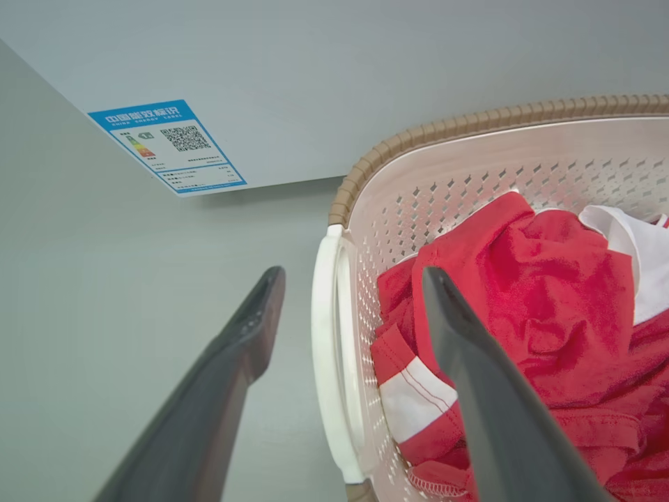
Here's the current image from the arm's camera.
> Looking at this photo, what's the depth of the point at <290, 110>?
About 0.241 meters.
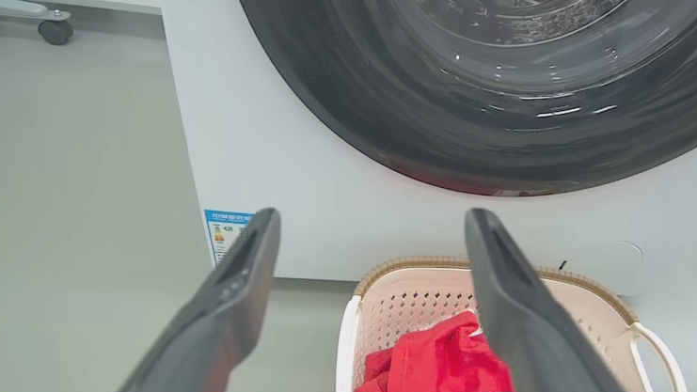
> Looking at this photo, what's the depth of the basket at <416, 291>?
About 0.517 meters.
